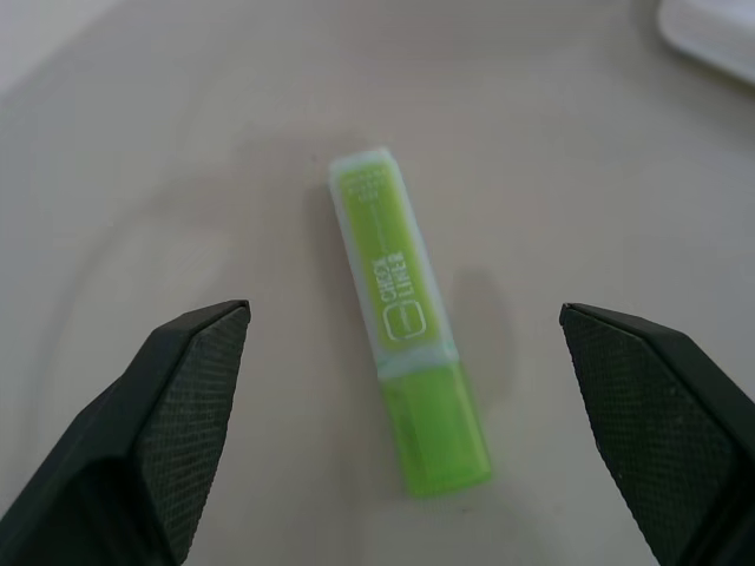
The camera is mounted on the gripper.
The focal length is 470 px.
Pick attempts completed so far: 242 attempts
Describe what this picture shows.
A green highlighter lies on a pale surface between two dark gripper fingers, with part of a white object in the top right corner.

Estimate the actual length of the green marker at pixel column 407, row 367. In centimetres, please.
About 10.3 centimetres.

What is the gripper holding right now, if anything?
Nothing

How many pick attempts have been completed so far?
242 attempts have been completed so far.

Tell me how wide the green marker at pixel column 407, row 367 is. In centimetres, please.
About 2.2 centimetres.

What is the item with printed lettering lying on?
A pale, smooth surface

